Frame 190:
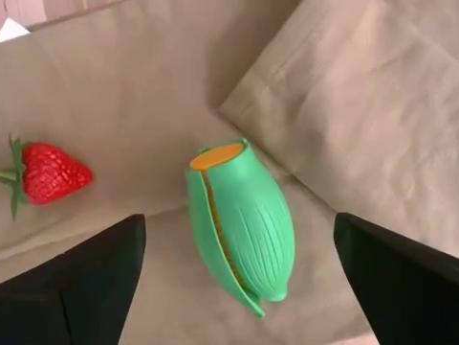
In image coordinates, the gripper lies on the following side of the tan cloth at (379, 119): left.
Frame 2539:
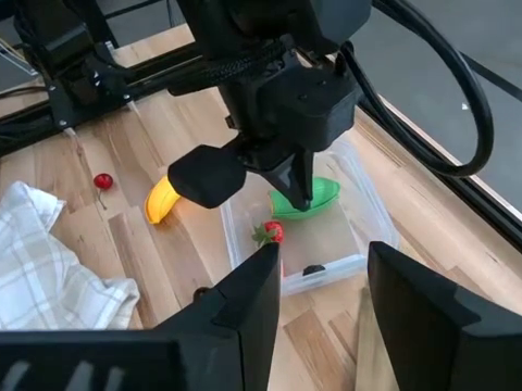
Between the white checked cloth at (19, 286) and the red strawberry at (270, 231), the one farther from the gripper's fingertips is the white checked cloth.
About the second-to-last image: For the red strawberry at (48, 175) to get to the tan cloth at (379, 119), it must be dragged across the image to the right.
